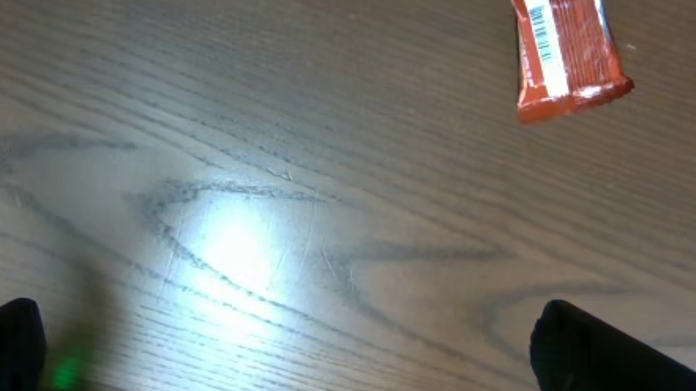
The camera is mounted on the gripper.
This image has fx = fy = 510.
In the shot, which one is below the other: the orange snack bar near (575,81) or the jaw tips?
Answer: The jaw tips appear below the orange snack bar near (575,81) in the shot.
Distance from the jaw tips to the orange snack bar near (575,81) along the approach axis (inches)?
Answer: The orange snack bar near (575,81) is 6.8 inches ahead.
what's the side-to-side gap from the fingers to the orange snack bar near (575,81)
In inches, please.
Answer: My estimate is 5.7 inches to the right.
